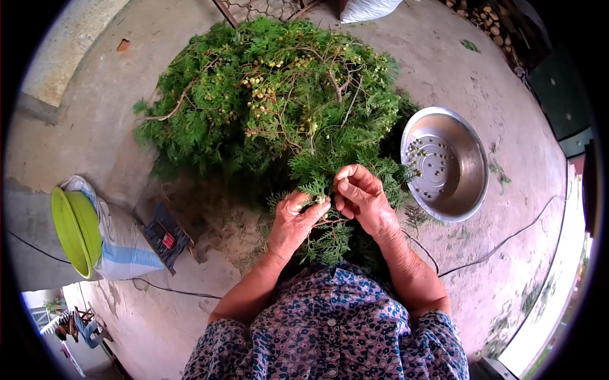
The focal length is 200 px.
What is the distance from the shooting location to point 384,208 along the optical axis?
0.274 metres

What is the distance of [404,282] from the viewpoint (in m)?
0.272

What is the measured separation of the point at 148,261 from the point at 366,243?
1.089 metres

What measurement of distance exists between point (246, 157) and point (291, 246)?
51.5cm

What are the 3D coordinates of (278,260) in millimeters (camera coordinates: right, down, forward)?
(-36, 116, 298)

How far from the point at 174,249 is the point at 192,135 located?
1.491 ft

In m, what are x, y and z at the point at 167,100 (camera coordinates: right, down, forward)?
(-0.556, -0.369, 0.613)

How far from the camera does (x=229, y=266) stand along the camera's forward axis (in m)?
0.839

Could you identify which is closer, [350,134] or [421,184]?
[350,134]

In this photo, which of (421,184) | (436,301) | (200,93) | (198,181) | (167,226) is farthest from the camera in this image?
(198,181)

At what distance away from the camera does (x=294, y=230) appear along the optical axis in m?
0.291

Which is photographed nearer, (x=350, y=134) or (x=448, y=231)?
(x=350, y=134)

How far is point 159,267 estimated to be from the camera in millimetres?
826

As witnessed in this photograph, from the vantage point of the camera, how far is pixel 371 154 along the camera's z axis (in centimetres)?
38.2

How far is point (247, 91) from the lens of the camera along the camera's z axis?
0.547 meters

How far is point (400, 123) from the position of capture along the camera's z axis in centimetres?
67.0

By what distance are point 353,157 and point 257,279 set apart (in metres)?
0.301

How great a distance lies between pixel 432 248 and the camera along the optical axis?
69.4 cm

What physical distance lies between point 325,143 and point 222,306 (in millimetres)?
591

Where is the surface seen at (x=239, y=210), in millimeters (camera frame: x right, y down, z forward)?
(-279, 98, 853)

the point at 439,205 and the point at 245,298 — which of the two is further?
the point at 439,205

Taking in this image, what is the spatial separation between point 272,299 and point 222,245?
2.057 ft

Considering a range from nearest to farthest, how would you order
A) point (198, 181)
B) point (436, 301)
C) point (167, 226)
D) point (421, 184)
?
1. point (436, 301)
2. point (167, 226)
3. point (421, 184)
4. point (198, 181)
